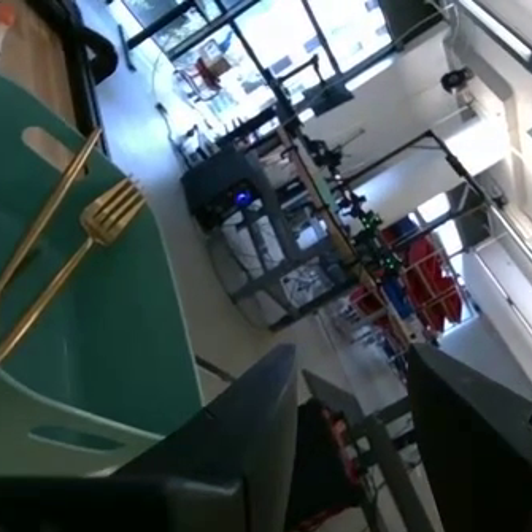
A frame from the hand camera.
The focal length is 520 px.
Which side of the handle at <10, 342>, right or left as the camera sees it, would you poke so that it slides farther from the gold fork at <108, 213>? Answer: Right
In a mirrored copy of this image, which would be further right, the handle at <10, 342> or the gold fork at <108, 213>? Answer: The handle
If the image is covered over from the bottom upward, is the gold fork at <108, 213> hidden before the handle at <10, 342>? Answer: No
